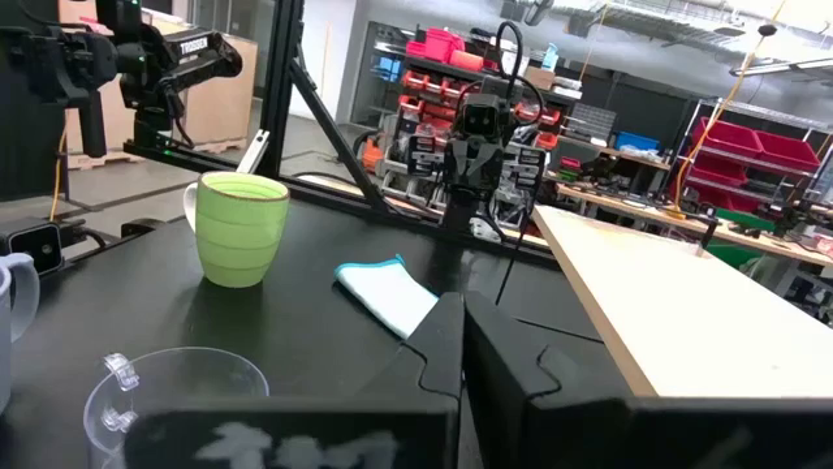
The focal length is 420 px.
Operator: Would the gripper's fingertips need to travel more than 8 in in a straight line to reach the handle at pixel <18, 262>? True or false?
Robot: True
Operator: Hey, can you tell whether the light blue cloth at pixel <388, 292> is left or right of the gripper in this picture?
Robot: left
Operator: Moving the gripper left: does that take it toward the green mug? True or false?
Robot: True
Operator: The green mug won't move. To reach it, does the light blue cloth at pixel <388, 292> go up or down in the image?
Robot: up
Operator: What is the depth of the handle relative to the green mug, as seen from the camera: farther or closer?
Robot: closer
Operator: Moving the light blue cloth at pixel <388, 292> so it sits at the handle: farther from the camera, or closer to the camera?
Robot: closer
